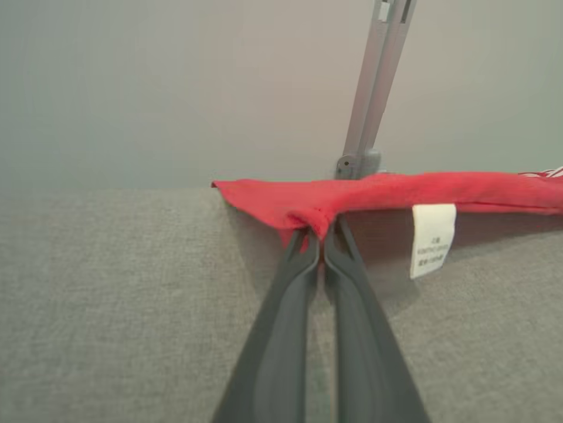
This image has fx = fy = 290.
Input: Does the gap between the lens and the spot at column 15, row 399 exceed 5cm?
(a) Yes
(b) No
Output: a
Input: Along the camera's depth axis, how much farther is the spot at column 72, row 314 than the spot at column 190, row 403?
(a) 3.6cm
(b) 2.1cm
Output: b
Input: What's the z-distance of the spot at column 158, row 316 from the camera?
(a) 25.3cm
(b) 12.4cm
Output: b
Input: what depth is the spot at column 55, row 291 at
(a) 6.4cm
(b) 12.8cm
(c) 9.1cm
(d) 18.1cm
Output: b
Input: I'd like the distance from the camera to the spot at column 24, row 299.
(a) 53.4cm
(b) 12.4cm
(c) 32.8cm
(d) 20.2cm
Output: b
